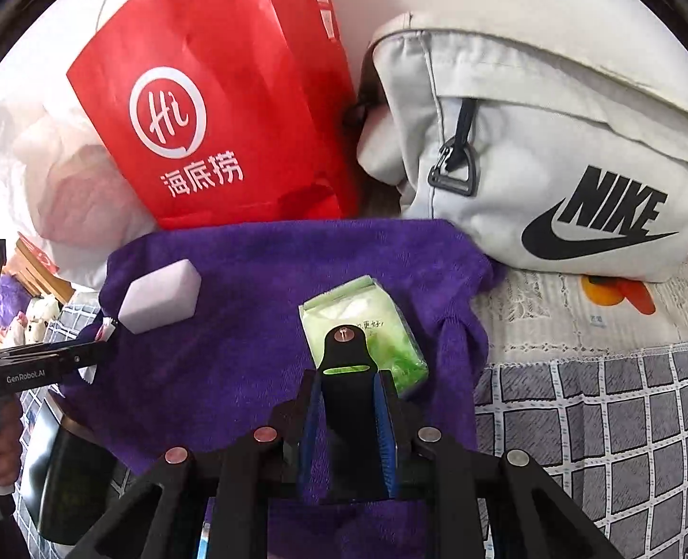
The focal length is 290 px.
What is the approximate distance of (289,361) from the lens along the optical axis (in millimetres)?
183

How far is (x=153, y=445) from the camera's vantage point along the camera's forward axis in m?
0.152

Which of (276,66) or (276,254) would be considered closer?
(276,66)

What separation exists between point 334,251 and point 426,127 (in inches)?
4.39

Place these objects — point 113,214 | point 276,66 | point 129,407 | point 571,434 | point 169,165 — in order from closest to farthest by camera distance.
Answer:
point 571,434 → point 276,66 → point 129,407 → point 169,165 → point 113,214

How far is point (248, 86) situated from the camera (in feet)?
0.506

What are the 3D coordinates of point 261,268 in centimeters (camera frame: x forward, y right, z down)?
(24.1, -6.9, -1.0)

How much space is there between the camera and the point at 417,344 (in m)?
0.157

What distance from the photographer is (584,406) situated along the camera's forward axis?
0.117 metres

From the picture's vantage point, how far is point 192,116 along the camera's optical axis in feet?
0.568

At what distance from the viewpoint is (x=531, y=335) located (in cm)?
16.0

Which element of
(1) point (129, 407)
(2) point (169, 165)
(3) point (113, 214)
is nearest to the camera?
(1) point (129, 407)

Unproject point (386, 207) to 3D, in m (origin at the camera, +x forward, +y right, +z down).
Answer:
(0.273, 0.040, -0.069)

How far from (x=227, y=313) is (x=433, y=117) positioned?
0.208 meters

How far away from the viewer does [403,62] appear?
0.143 m

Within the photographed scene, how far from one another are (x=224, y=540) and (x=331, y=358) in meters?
0.095

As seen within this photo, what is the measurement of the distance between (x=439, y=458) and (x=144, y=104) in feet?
0.929

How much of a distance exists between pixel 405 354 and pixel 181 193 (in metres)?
0.240

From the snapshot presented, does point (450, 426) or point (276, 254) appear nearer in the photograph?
point (450, 426)

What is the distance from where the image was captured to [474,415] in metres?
0.115

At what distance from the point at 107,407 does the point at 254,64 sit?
11.08 inches

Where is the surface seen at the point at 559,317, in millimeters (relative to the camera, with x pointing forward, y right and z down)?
(163, 149, 23)

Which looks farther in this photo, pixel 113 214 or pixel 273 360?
pixel 113 214
